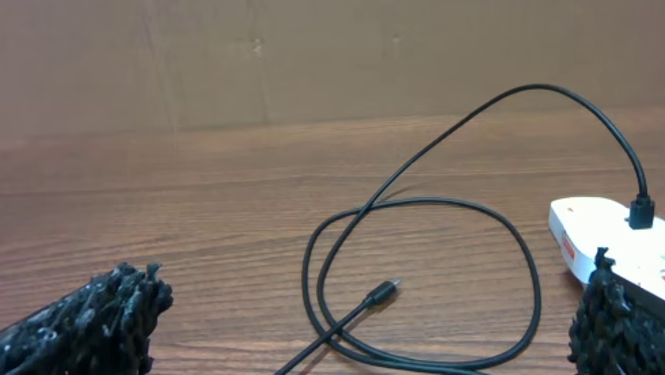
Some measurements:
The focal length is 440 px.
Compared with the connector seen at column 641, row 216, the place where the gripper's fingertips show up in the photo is lower.
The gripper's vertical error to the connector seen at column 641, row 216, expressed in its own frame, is 0.099 m down.
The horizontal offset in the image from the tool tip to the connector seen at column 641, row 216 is 0.175 m right.
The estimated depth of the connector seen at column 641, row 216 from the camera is 0.285 m.
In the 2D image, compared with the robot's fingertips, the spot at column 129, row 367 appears lower.
